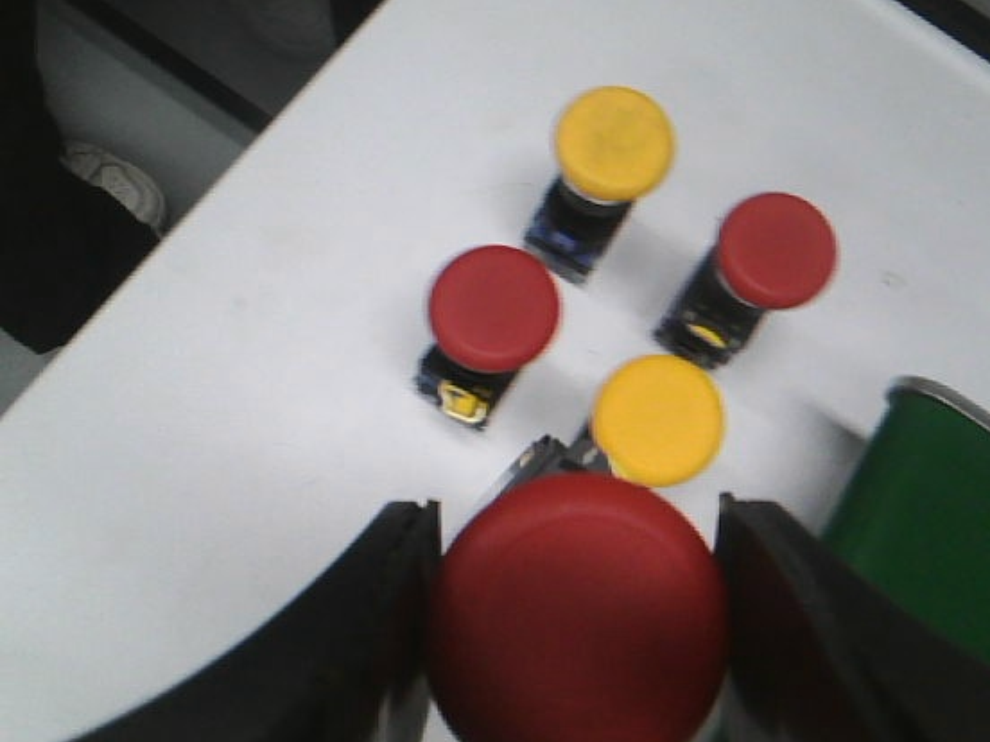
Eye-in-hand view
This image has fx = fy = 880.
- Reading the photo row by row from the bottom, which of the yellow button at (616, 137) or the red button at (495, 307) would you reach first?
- the red button
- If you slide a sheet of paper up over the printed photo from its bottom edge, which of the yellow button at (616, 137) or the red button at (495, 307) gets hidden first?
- the red button
